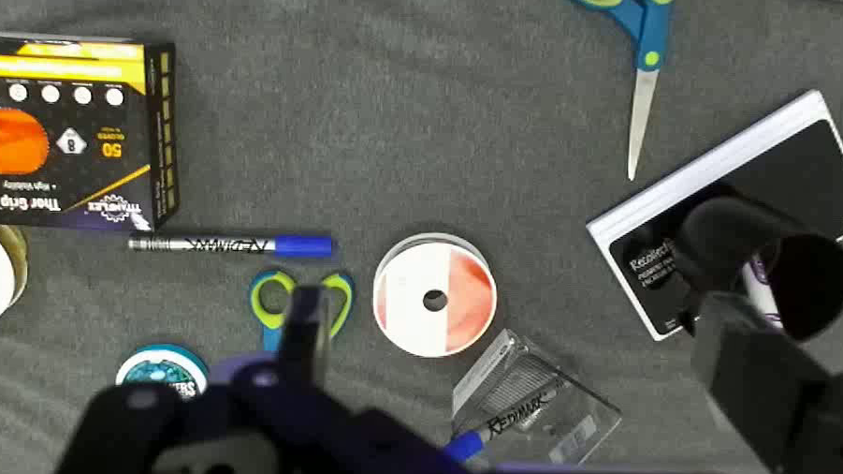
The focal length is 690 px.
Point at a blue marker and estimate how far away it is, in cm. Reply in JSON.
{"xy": [284, 245], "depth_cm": 55.2}
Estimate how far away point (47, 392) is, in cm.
60.8
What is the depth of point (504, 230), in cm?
56.7
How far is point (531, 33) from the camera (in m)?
0.513
